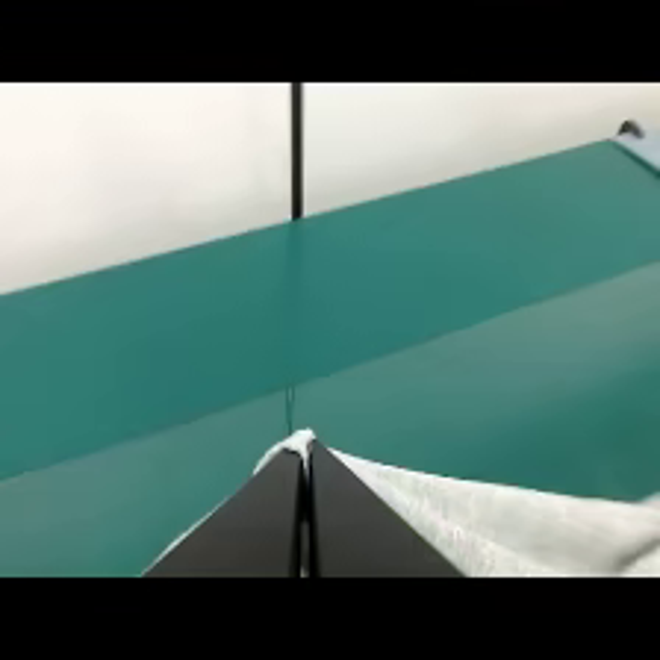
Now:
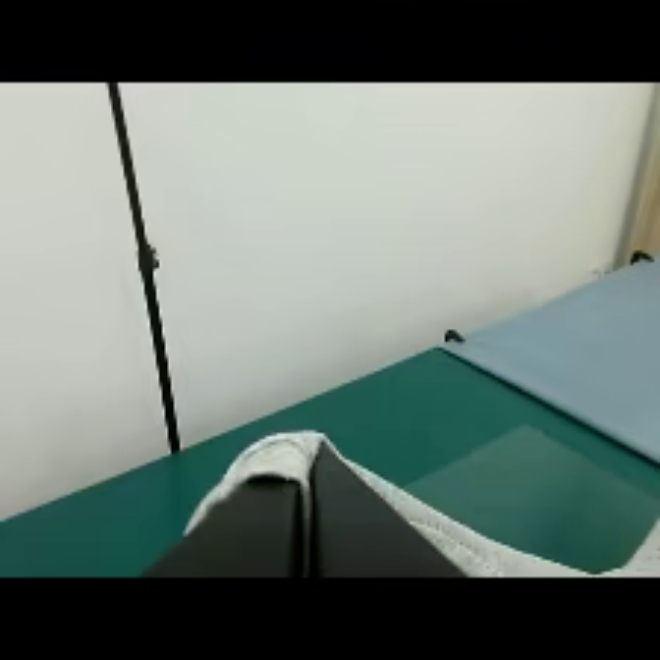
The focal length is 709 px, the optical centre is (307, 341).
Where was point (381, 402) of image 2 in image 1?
[534, 196]
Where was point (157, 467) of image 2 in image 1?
[273, 233]
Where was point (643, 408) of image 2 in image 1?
out of view
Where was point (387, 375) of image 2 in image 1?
[543, 165]
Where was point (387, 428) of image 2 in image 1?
[538, 227]
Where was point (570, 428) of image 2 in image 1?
out of view
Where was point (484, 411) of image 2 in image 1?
[656, 223]
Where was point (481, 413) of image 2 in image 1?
[652, 226]
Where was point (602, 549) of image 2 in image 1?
out of view
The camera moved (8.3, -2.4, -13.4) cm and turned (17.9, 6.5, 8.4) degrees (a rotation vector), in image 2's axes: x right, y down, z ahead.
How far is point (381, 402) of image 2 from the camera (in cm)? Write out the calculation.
Match in image 1: (534, 196)
Lens distortion: small
Without the rotation = (534, 196) rotated by (-17.9, -6.5, -8.4) degrees = (438, 396)
Parallax in x = 438 - 381 = 57 px
Pixels from centre = 438 - 307 = 131 px
Depth = (focal length × move right - pixels from centre × move ahead) / parallax = (709 × 8.3 - 131 × (-13.4)) / 57 = (5884.7 - (-1755.4)) / 57 = 7640.1 / 57 = 134.0 cm
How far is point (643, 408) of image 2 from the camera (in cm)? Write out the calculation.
Match in image 1: out of view, so can't triangulate
Depth by eye ≈ 130.7 cm
